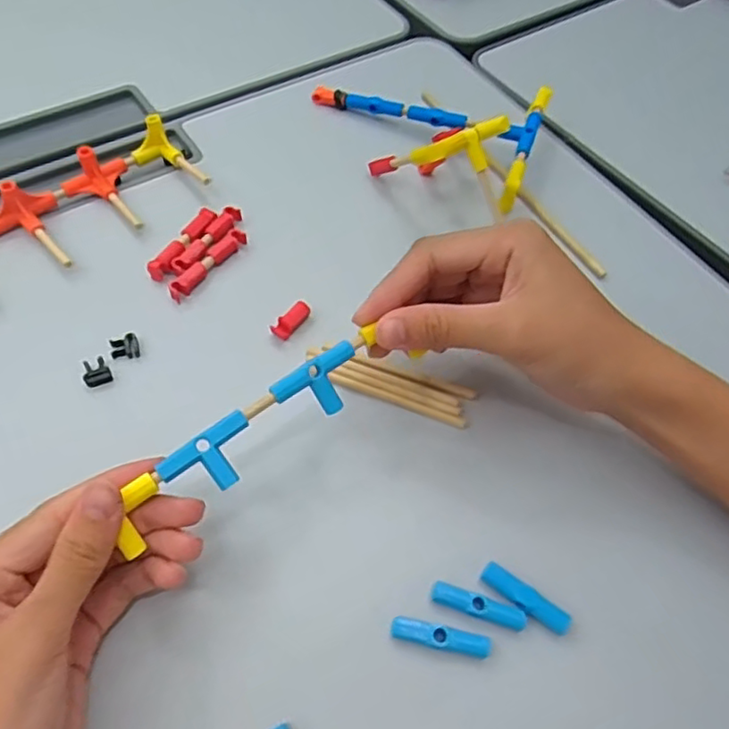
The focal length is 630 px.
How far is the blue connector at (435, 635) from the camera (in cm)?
26.9
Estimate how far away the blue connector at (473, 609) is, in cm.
27.6
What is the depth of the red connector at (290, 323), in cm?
35.0
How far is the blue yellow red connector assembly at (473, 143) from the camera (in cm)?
41.0
